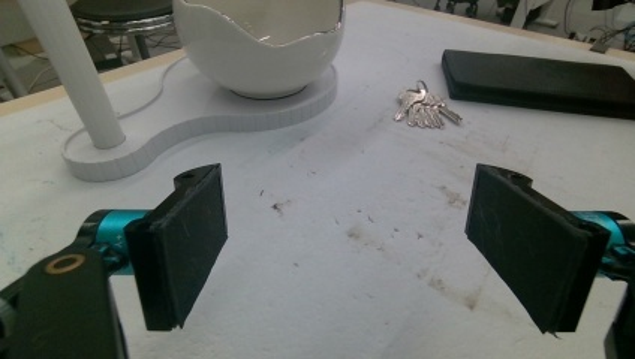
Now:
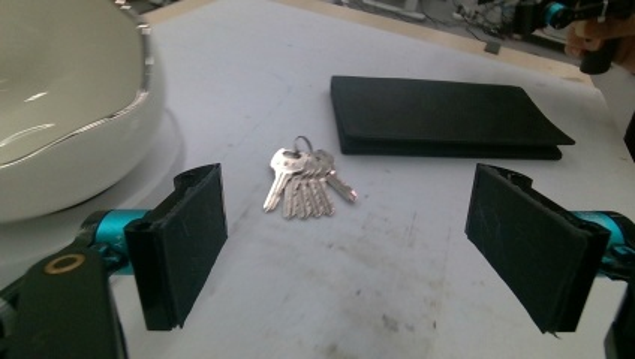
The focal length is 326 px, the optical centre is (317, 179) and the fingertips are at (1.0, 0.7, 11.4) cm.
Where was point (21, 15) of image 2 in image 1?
out of view
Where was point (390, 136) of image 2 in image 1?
[491, 86]
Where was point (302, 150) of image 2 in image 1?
[422, 88]
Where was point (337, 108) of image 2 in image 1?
[447, 70]
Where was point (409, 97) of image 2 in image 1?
[509, 67]
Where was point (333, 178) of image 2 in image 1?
[444, 108]
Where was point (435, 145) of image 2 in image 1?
[528, 98]
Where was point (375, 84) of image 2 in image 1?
[479, 56]
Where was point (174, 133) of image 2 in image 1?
[332, 76]
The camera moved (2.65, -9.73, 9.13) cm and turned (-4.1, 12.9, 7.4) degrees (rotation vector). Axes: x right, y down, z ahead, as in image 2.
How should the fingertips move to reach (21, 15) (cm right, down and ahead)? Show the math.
Same point in image 1: out of view, so can't triangulate
Depth by eye ~ 17.4 cm
Right of the camera = (x - centre x) * depth / focal length = (21 - 317) * 17.4 / 326 = -15.8 cm
Down from the camera = (y - centre y) * depth / focal length = (15 - 179) * 17.4 / 326 = -8.8 cm
Offset = (right, down, depth) - fingertips = (-15.8, -8.8, 17.4) - (1.0, 0.7, 11.4) = (-16.8, -9.5, 6.0) cm
Would closing now pinch that exact spot? no
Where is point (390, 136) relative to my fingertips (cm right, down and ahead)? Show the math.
Same point in image 1: (491, 86)
Lens distortion: small
With the camera's turn undone = (491, 86) rotated by (4.1, -12.9, -7.4) degrees = (395, 53)
Shift in y = 53 - 136 = -83 px
Pixels from centre = 53 - 179 = -126 px
Depth = (focal length * move down - pixels from centre * move ahead) / shift = (326 * (-9.73) - (-126) * 9.13) / (-83) = (-3171.98 - (-1150.38)) / (-83) = -2021.6 / (-83) = 24.4 cm
Right of the camera = (x - centre x) * depth / focal length = (390 - 317) * 24.4 / 326 = 5.5 cm
Down from the camera = (y - centre y) * depth / focal length = (136 - 179) * 24.4 / 326 = -3.2 cm
Offset = (right, down, depth) - fingertips = (5.5, -3.2, 24.4) - (1.0, 0.7, 11.4) = (4.5, -3.9, 13.0) cm
Would closing now pinch that exact spot? no
